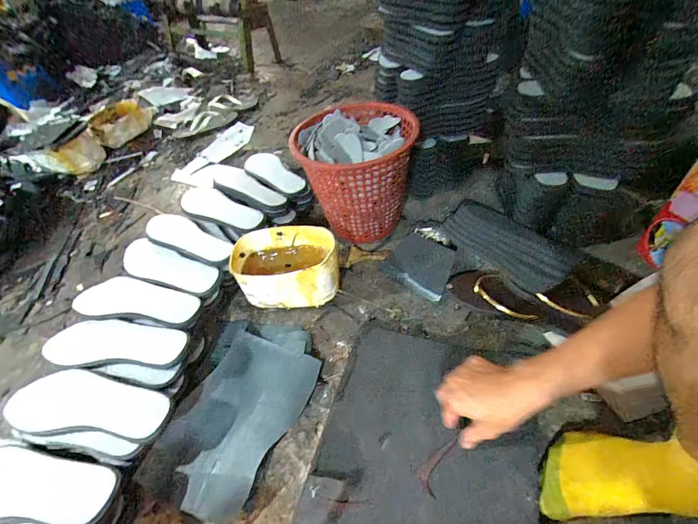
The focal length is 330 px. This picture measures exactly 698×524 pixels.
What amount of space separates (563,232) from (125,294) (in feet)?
2.93

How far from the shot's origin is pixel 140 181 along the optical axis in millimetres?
1072

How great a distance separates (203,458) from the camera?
1.648 feet

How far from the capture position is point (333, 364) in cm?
60.6

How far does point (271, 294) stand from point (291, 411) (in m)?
0.22

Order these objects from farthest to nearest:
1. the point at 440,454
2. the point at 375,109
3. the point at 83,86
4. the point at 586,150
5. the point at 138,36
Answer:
the point at 138,36 → the point at 83,86 → the point at 375,109 → the point at 586,150 → the point at 440,454

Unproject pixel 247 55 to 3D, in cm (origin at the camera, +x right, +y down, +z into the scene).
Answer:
(-45.1, -92.0, 146.0)

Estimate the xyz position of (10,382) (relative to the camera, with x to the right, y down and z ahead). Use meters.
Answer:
(-0.668, 0.237, 0.646)

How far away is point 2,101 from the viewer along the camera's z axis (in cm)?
131.6

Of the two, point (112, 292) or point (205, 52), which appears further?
point (205, 52)

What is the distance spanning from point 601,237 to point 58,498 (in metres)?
1.00

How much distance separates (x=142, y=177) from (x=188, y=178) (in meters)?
0.17

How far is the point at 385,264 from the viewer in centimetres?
72.4

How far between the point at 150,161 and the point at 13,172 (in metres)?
0.42

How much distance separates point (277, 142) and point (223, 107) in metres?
0.35

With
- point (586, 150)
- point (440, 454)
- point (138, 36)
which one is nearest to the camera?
point (440, 454)

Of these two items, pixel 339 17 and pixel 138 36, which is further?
pixel 339 17

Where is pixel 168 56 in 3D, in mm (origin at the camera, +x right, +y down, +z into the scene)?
(-859, -979, 1560)

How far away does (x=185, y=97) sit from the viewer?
4.805 feet

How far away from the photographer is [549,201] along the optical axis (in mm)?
668

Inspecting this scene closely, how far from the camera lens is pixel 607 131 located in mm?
565

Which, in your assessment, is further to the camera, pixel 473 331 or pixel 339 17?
pixel 339 17

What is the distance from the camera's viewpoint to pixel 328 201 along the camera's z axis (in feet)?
2.33
